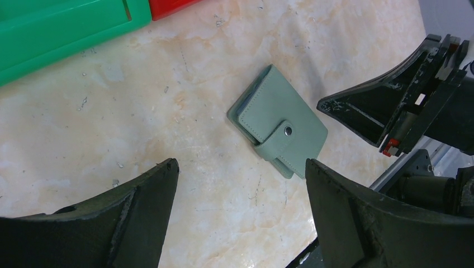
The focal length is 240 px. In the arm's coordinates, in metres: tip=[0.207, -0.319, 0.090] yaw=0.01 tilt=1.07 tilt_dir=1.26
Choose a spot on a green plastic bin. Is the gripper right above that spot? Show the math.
Green plastic bin: pixel (50, 28)
Going straight down, the gripper lands at: (197, 164)
Error right in the image ≈ -0.104 m
Error up in the image ≈ 0.075 m
Image right, in the arm's axes = (cos(yaw), sin(yaw)) = (cos(0.01), sin(0.01)) = (1.000, 0.010)
Image up, in the arm's axes = (-sin(yaw), cos(yaw)) = (-0.010, 1.000)
Move = error right · image right + error up · image up = -0.104 · (1.000, 0.010) + 0.075 · (-0.010, 1.000) = (-0.105, 0.074) m
Target = tip + move = (0.207, -0.319) + (-0.105, 0.074) = (0.102, -0.245) m
Length of the move = √((-0.105)² + 0.074²) = 0.128 m
Lined up (within 0.02 m)? 0.128 ≥ 0.02, so no
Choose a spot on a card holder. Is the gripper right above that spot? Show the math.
Card holder: pixel (270, 114)
Going straight down, the gripper lands at: (197, 164)
Error right in the image ≈ 0.069 m
Error up in the image ≈ 0.049 m
Image right, in the arm's axes = (cos(yaw), sin(yaw)) = (cos(0.01), sin(0.01)) = (1.000, 0.010)
Image up, in the arm's axes = (-sin(yaw), cos(yaw)) = (-0.010, 1.000)
Move = error right · image right + error up · image up = 0.069 · (1.000, 0.010) + 0.049 · (-0.010, 1.000) = (0.069, 0.050) m
Target = tip + move = (0.207, -0.319) + (0.069, 0.050) = (0.276, -0.269) m
Length of the move = √(0.069² + 0.050²) = 0.085 m
Lined up (within 0.02 m)? 0.085 ≥ 0.02, so no
